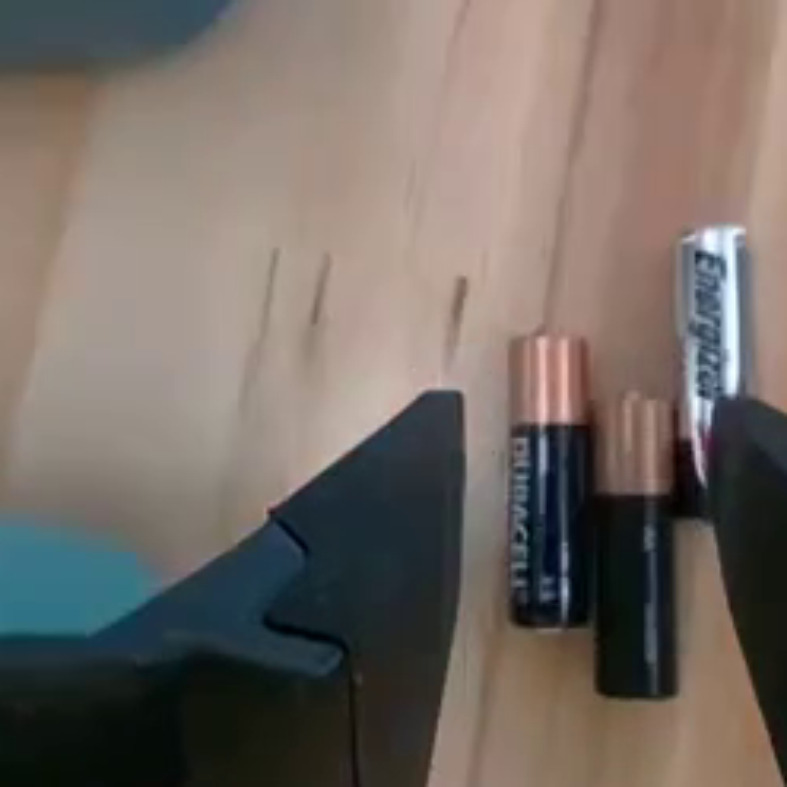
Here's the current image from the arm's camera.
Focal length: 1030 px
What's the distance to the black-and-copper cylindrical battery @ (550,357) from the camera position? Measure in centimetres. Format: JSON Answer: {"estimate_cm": 17.6}
